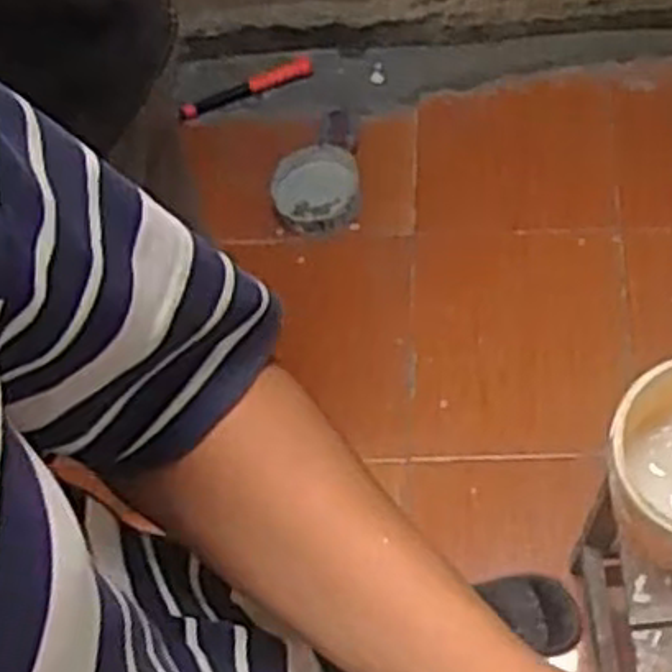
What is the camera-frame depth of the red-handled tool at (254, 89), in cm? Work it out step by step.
Opposite edges: (180, 116), (313, 63)
Real size across the line of sight ≈ 25.3 cm
Size in the image = √((313 - 180)² + (116 - 63)²) = 143 px
Focal length ≈ 1040 px
Depth = focal length · real size / size in the image = 1040 · 25.3 / 143 = 184.0 cm
